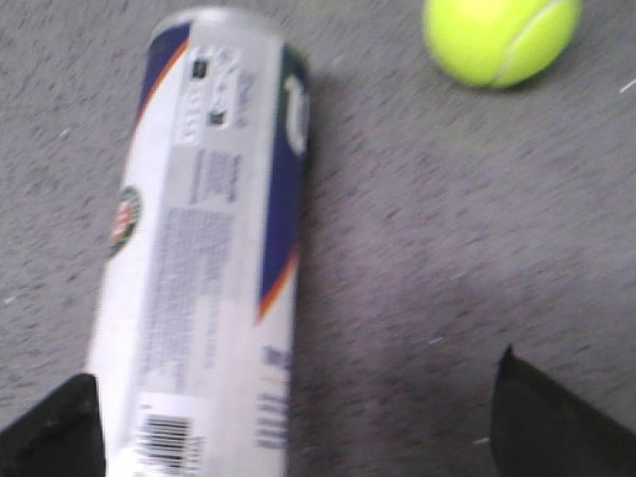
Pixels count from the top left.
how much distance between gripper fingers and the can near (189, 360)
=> 9 cm
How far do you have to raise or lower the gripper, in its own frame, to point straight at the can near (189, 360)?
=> down: 4 cm
